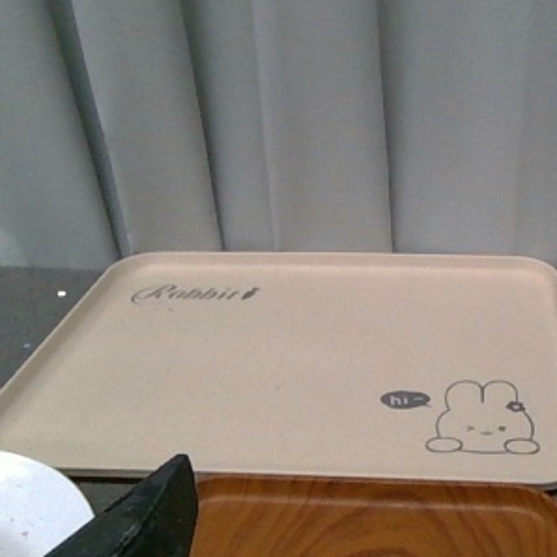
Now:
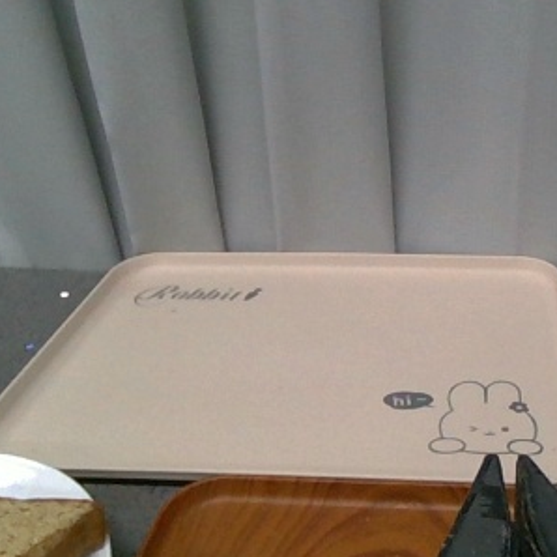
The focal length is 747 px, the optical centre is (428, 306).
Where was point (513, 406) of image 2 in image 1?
[509, 405]
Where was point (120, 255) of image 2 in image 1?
[117, 254]
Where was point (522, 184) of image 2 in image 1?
[519, 184]
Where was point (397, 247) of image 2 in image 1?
[394, 247]
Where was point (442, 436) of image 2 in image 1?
[438, 435]
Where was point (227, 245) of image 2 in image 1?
[224, 245]
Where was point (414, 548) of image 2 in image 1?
[410, 547]
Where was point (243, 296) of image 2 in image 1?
[241, 295]
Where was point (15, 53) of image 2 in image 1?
[13, 52]
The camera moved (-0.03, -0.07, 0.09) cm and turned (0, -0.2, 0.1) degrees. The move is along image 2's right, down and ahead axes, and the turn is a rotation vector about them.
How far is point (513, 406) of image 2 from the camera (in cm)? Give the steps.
Same point in image 1: (509, 405)
Lens distortion: small
With the camera's turn undone = (509, 405) rotated by (0, 0.2, -0.1) degrees = (512, 405)
Shift in x = 512 - 513 = -1 px, too small to triangulate
Depth by eye ~ 48.5 cm
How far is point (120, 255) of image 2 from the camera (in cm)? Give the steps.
Same point in image 1: (117, 254)
Lens distortion: small
With the camera's turn undone = (117, 254) rotated by (0, 0.2, -0.1) degrees = (120, 255)
Shift in x = 120 - 120 = 0 px, too small to triangulate
Depth by eye ~ 66.2 cm
